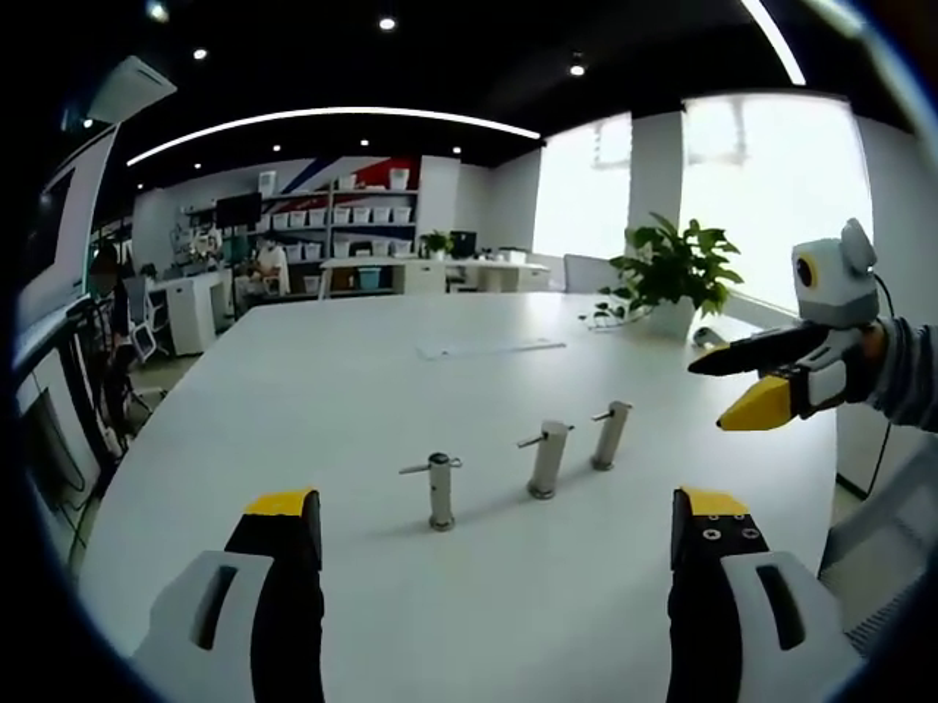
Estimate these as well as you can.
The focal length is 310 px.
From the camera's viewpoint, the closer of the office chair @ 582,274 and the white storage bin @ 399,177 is the office chair.
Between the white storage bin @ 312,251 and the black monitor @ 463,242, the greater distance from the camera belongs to the white storage bin.
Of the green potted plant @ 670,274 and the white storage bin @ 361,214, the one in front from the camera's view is the green potted plant.
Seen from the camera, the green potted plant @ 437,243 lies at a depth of 129.9 inches.
